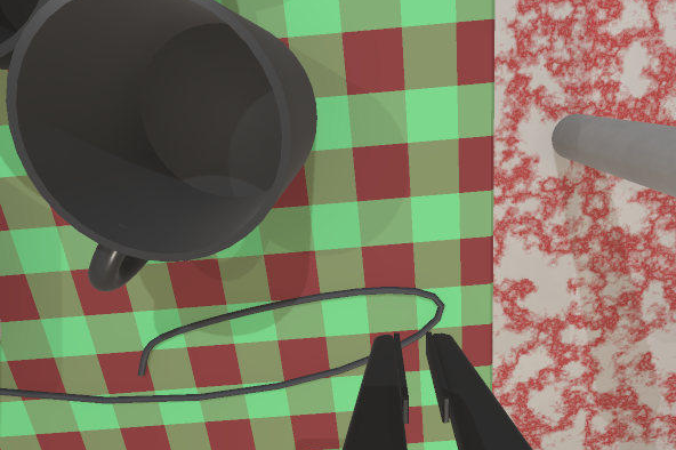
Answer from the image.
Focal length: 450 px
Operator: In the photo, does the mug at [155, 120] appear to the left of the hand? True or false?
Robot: true
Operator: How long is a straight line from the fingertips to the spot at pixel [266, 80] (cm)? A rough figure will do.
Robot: 15 cm.
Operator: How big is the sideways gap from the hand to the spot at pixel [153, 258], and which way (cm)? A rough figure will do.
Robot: That's 8 cm left.
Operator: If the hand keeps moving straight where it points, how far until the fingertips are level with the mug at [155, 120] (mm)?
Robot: That'd be 128 mm.
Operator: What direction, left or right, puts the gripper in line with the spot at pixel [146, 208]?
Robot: For the spot at pixel [146, 208], it's left.
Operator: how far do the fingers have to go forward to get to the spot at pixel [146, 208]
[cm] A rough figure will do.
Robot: 8 cm.
